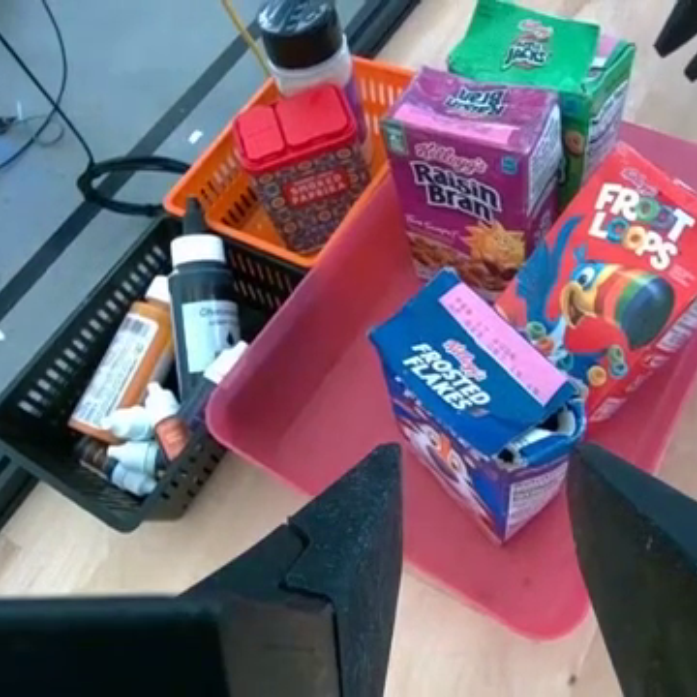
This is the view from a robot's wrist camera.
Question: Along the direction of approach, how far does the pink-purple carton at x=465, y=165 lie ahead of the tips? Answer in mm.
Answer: Roughly 193 mm

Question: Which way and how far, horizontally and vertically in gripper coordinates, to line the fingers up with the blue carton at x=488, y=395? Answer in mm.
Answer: 12 mm right; 31 mm down

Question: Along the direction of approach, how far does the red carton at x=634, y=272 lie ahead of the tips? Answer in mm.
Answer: Roughly 174 mm

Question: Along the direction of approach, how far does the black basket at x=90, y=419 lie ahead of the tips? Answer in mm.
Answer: Roughly 196 mm

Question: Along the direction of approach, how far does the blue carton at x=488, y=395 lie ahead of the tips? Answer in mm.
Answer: Roughly 100 mm

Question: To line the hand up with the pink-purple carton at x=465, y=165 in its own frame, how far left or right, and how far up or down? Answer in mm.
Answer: 8 mm right; 39 mm up

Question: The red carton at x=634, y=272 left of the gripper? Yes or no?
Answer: No

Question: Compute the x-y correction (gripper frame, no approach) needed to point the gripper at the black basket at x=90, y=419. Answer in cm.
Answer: 18.4 cm left; 8.7 cm down

